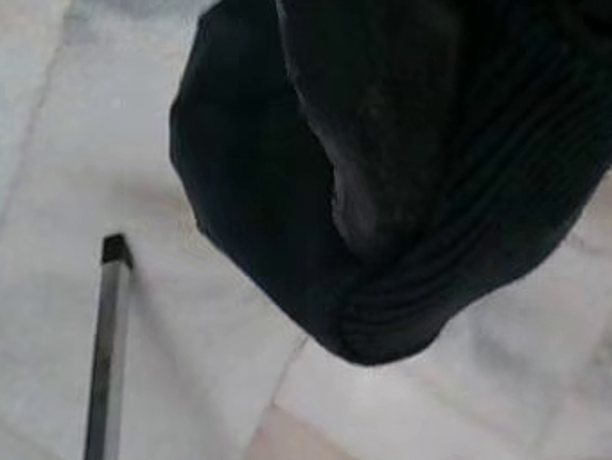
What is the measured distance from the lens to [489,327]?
66.3 cm

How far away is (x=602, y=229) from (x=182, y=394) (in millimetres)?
439

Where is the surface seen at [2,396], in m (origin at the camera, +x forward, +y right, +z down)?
(0.767, -0.309, 0.172)

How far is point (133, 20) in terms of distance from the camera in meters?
0.648

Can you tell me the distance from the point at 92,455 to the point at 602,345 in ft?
1.505

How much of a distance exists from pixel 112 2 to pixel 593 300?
497 millimetres

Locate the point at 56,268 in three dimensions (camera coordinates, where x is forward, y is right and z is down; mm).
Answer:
(718, -234, 38)

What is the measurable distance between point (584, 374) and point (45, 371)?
54.0 cm

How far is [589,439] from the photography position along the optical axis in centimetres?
67.0

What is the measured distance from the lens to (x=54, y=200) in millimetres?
699

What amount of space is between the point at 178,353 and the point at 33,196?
0.194 meters

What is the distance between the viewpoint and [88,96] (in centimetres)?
66.8

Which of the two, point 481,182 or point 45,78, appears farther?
point 45,78

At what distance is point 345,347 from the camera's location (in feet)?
0.306

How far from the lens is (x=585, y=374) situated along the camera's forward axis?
656 millimetres

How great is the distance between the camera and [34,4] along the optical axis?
658mm

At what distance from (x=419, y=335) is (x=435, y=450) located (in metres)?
0.657

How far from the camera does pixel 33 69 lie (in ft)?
2.200

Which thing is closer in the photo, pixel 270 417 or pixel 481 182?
pixel 481 182

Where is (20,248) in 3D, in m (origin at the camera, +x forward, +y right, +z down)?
(0.718, -0.266, 0.020)
